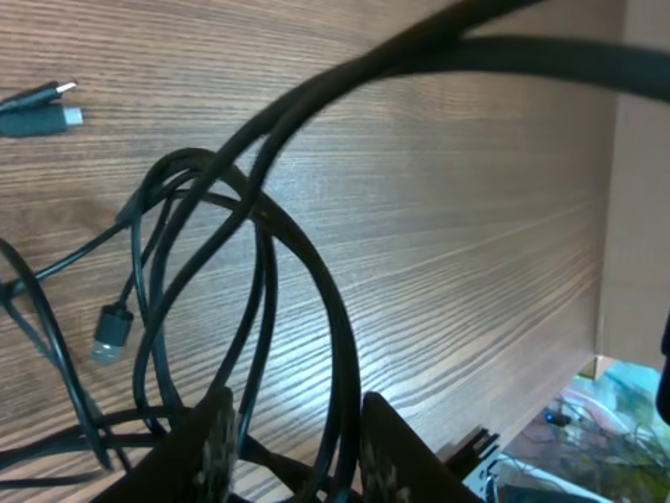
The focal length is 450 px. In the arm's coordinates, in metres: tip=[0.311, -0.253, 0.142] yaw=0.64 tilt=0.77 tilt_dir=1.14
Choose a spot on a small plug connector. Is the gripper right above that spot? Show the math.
Small plug connector: pixel (113, 323)
Where the gripper would land: (85, 293)
Error right in the picture ≈ 0.011 m
Error up in the picture ≈ -0.016 m
Picture right, in the arm's axes = (cos(yaw), sin(yaw)) = (cos(0.64), sin(0.64)) = (0.802, 0.597)
Picture up, in the arm's axes = (-sin(yaw), cos(yaw)) = (-0.597, 0.802)
Move = error right × picture right + error up × picture up = 0.011 × (0.802, 0.597) + (-0.016) × (-0.597, 0.802) = (0.018, -0.006) m
Target = tip + move = (0.311, -0.253) + (0.018, -0.006) = (0.329, -0.259) m
Distance to move = √(0.018² + (-0.006)²) = 0.019 m
Lined up (within 0.02 m)? 0.019 < 0.02, so yes
